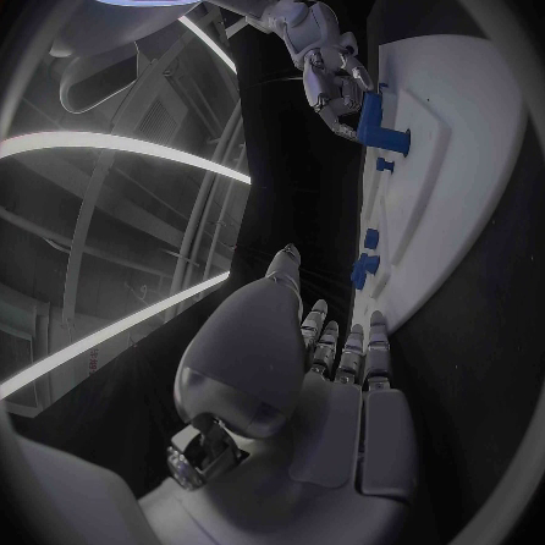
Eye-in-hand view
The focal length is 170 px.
**Question:** Any idea how far pixel (x=271, y=175) is from pixel (x=155, y=177)? Use cm. Digits only.
**Answer:** 170

**Question:** What distance separates pixel (x=155, y=177) from the camera? Use cm. Digits only.
**Answer:** 189

**Question:** Pixel (x=209, y=304): more than 70 cm from the lens or not?
**Answer:** Yes.

